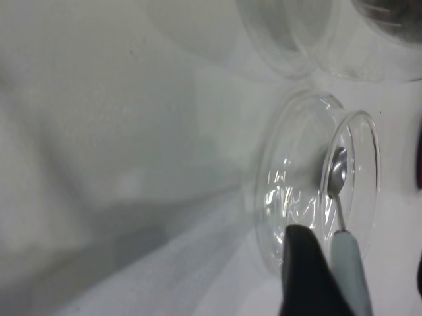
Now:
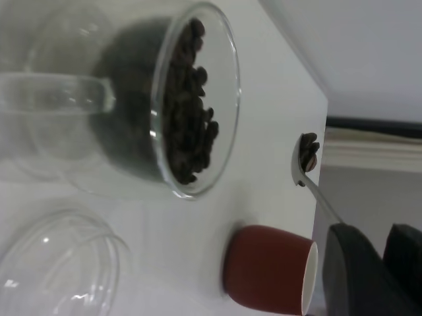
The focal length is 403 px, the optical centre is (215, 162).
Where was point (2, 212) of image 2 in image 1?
[258, 116]
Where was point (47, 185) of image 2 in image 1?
[286, 82]
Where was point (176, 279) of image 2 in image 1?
[383, 178]
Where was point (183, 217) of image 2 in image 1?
[385, 109]
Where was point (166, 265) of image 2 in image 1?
[375, 164]
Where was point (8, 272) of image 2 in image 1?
[268, 182]
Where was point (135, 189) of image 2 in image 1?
[349, 79]
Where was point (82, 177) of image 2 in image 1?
[310, 69]
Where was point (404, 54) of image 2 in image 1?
out of view
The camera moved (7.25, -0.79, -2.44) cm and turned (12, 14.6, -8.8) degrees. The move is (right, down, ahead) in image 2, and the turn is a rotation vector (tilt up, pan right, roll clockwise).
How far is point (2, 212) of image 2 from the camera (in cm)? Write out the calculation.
In image 1: (258, 116)
Lens distortion: small
With the camera's turn undone = (258, 116) rotated by (-12, -14.6, 8.8) degrees = (155, 200)
Parallax in x = 155 - 2 = 153 px
Pixels from centre = 155 - 215 = -60 px
Depth = (focal length × move right - pixels from centre × move ahead) / parallax = (403 × 7.25 - (-60) × (-2.44)) / 153 = (2921.75 - 146.4) / 153 = 2775.35 / 153 = 18.1 cm
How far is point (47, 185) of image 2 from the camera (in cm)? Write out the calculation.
In image 1: (286, 82)
Lens distortion: small
With the camera's turn undone = (286, 82) rotated by (-12, -14.6, 8.8) degrees = (187, 172)
Parallax in x = 187 - 47 = 140 px
Pixels from centre = 187 - 215 = -28 px
Depth = (focal length × move right - pixels from centre × move ahead) / parallax = (403 × 7.25 - (-28) × (-2.44)) / 140 = (2921.75 - 68.32) / 140 = 2853.43 / 140 = 20.4 cm
